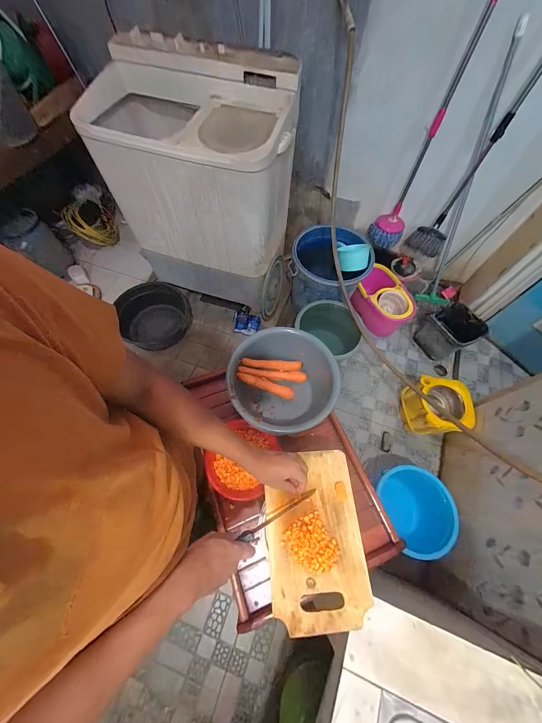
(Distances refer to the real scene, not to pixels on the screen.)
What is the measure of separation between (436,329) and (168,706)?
6.614 feet

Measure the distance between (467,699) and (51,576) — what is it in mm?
786

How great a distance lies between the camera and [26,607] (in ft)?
0.613

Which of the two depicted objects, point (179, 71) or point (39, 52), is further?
point (39, 52)

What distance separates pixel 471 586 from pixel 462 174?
5.761ft

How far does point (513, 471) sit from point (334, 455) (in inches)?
30.27

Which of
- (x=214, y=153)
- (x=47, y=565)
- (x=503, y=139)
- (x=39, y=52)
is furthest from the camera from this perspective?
(x=503, y=139)

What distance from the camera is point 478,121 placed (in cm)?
117.5

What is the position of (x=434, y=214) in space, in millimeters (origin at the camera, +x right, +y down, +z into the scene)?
(897, -810, 1452)

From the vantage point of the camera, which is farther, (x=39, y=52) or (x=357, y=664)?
(x=39, y=52)

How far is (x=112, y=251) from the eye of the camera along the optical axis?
1.692 meters

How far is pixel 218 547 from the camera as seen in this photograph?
1.362 feet

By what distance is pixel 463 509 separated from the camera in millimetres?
1059

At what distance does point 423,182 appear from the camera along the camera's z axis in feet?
4.635

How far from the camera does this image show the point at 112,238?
5.436ft

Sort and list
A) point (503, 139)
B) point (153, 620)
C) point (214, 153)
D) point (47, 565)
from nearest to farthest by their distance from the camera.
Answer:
1. point (47, 565)
2. point (153, 620)
3. point (214, 153)
4. point (503, 139)

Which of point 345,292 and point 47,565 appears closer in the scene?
point 47,565

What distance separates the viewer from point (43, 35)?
1.090 m

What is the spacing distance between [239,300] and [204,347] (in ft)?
1.156

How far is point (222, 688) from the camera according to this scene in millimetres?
976

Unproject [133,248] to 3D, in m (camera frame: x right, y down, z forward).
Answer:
(-0.885, -0.732, 1.705)

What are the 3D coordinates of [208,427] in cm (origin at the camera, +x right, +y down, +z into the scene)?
(-10.4, 11.1, 44.2)

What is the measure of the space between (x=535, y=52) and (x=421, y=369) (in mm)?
1335
